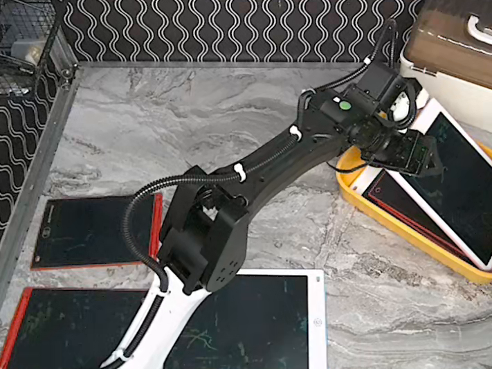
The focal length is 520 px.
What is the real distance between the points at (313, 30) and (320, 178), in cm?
36.3
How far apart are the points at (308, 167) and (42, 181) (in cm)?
64.9
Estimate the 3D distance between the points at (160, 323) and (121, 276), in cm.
32.7
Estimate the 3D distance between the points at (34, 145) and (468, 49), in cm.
92.8
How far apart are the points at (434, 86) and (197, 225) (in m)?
0.633
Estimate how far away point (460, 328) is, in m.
0.853
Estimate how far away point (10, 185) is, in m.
1.031
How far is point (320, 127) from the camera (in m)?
0.665
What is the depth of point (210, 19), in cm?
117.7
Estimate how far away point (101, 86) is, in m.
1.186
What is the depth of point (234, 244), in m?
0.549
